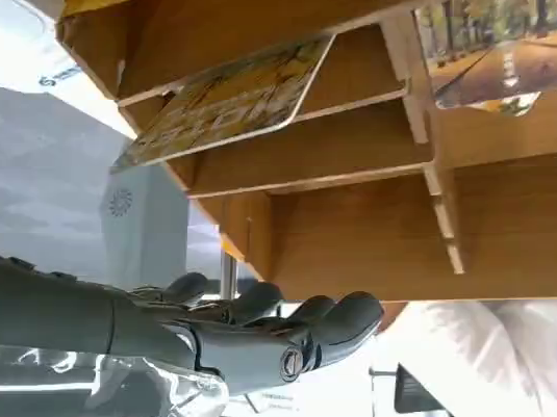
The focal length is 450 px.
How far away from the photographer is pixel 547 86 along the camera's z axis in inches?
6.74

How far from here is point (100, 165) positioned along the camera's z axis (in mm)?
2400

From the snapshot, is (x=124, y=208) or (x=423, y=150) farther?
(x=124, y=208)

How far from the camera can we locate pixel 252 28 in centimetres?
13.5

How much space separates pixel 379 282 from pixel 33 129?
2151 millimetres

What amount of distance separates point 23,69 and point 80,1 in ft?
0.368

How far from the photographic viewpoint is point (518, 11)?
0.153 meters

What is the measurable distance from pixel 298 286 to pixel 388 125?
109 millimetres

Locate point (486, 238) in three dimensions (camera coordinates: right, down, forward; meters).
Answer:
(0.090, 0.013, 0.202)

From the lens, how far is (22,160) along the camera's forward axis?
232.5cm

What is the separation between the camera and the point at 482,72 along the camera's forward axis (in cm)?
17.2

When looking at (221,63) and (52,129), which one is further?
(52,129)

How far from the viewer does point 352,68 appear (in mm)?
142

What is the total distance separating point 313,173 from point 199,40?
0.061 meters

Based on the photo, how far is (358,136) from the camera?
0.161 metres

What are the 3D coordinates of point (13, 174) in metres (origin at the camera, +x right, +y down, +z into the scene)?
(-1.541, -0.199, 2.497)

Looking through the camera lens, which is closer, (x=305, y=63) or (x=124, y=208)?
(x=305, y=63)
